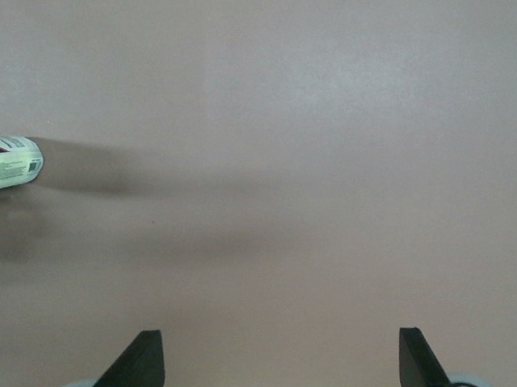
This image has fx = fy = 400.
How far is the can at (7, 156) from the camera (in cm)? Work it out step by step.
Physical size ≈ 7.1 cm
Edges: (7, 137), (9, 187)
Size in pixels = sqrt((9 - 7)^2 + (187 - 137)^2) = 50 px
Distance from the camera = focal length * physical size / size in pixels = 400 * 7.1 / 50 = 56.8 cm
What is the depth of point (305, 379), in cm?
71.7
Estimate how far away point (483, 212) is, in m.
0.681
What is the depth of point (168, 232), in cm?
65.6
